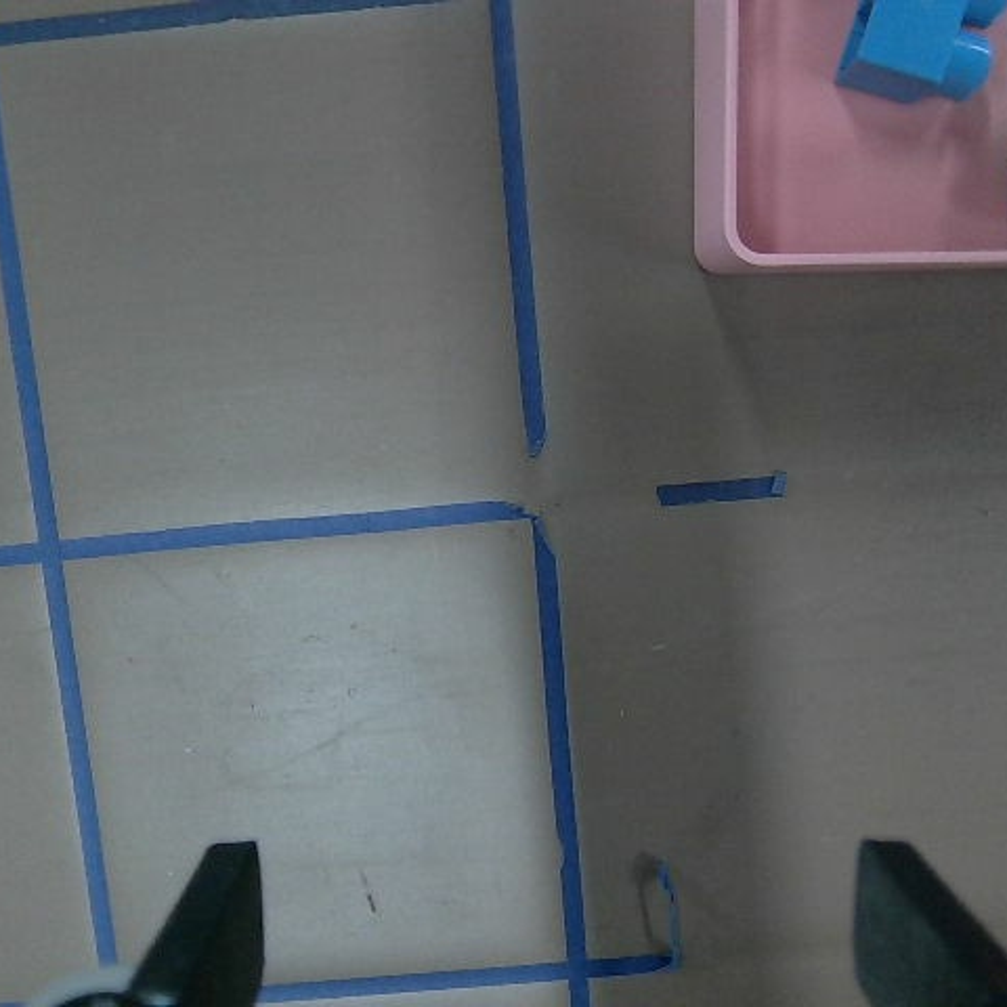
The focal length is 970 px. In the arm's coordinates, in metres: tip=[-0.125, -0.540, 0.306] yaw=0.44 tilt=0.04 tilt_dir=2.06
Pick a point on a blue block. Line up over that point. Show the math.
Blue block: at (911, 51)
Spot straight below the gripper: (522, 577)
Offset right in the image ≈ 0.167 m
Offset up in the image ≈ 0.226 m
Image right, in the arm's axes = (cos(yaw), sin(yaw)) = (cos(0.44), sin(0.44)) = (0.905, 0.426)
Image up, in the arm's axes = (-sin(yaw), cos(yaw)) = (-0.426, 0.905)
Move = offset right * image right + offset up * image up = 0.167 * (0.905, 0.426) + 0.226 * (-0.426, 0.905) = (0.055, 0.276) m
Target = tip + move = (-0.125, -0.540) + (0.055, 0.276) = (-0.070, -0.264) m
Length of the move = sqrt(0.055^2 + 0.276^2) = 0.281 m
Lined up already (within 0.02 m)? 0.281 >= 0.02, so no
